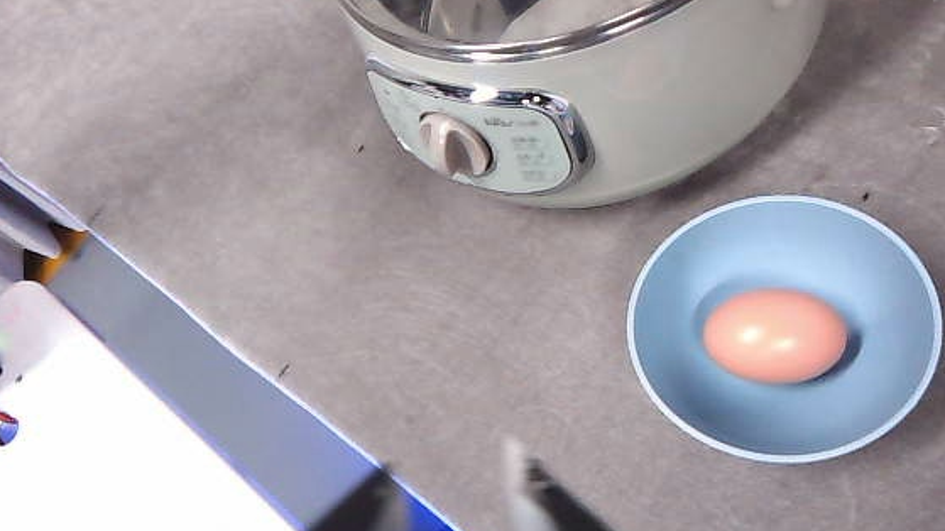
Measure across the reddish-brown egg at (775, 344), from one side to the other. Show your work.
Real size ≈ 4.4 cm
Opposite edges: (775, 288), (775, 383)
Size in the image = 383 - 288 = 95 px
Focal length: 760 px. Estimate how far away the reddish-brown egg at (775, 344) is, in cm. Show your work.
Distance = focal length · real size / size in the image = 760 · 4.4 / 95 = 35.2 cm
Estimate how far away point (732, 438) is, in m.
0.332
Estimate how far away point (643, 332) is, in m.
0.349
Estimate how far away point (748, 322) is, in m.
0.341
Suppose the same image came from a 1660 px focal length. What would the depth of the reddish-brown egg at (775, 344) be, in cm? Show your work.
Distance = focal length · real size / size in the image = 1660 · 4.4 / 95 = 76.9 cm
